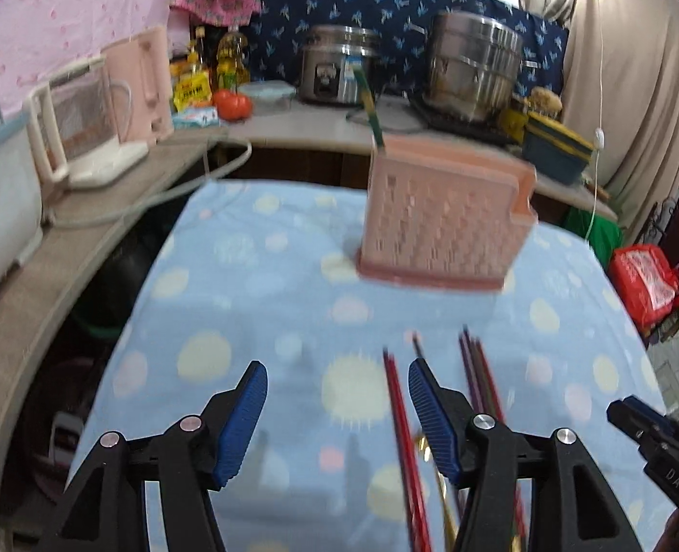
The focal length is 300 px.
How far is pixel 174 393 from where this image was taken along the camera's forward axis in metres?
0.212

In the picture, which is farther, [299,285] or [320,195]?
[320,195]

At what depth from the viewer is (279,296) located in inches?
11.89

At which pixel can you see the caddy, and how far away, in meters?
[442, 219], 0.269 meters

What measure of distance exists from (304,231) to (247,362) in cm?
19.7

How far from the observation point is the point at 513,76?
1.901ft

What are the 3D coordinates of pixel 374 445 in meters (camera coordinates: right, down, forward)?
(0.028, 0.129, 0.200)

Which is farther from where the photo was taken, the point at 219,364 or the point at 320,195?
the point at 320,195

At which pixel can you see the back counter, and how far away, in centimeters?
(317, 127), 62.6 centimeters

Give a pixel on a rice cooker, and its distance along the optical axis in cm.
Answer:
(338, 67), 67.5 cm

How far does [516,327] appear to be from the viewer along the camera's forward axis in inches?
11.38

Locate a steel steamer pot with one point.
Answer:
(476,67)

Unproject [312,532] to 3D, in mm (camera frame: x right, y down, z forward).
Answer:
(-18, 175, 147)

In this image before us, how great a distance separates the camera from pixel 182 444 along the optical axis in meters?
0.061

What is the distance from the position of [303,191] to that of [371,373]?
0.318 m

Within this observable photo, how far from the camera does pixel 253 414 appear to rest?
91mm

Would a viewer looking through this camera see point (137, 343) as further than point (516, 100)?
No

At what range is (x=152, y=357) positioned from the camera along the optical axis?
9.21 inches

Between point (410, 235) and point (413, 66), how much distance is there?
100.3 cm

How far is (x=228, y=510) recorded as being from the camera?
15.0 centimetres
